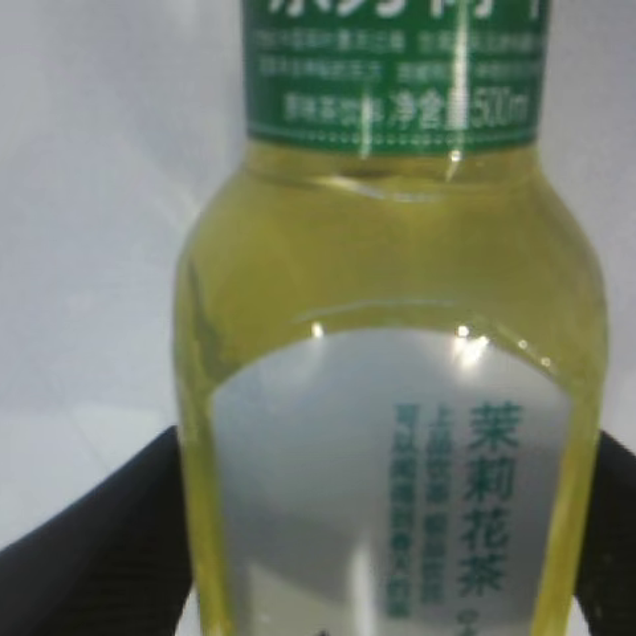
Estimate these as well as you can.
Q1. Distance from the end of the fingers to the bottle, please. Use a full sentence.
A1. The gap between the jaw tips and the bottle is about 43 millimetres.

